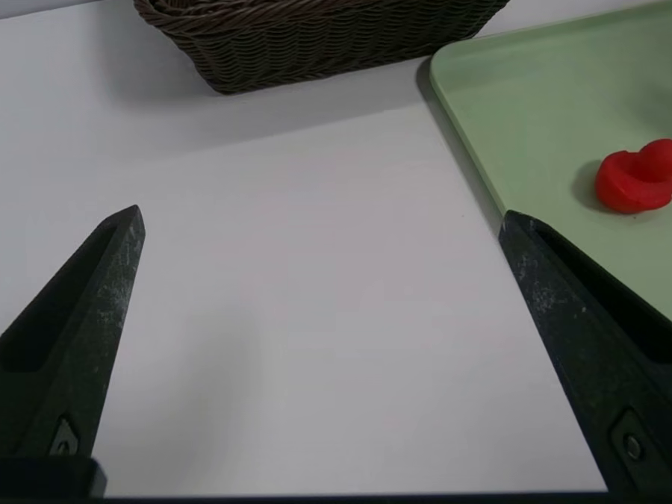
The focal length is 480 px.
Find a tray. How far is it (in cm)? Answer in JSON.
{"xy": [557, 101], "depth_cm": 36.9}
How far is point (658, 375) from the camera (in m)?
0.070
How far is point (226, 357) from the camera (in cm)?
28.6
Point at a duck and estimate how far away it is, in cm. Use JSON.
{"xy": [638, 178], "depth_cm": 30.4}
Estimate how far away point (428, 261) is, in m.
0.310
